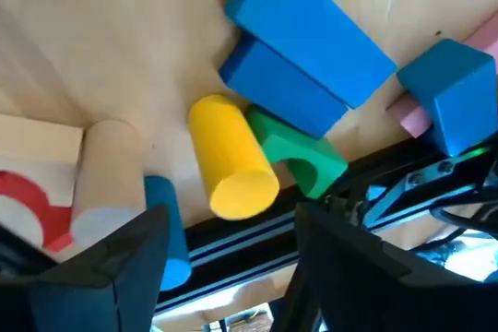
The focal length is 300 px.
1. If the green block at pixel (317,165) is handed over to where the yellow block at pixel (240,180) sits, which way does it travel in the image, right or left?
left
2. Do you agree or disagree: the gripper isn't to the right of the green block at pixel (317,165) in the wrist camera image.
agree
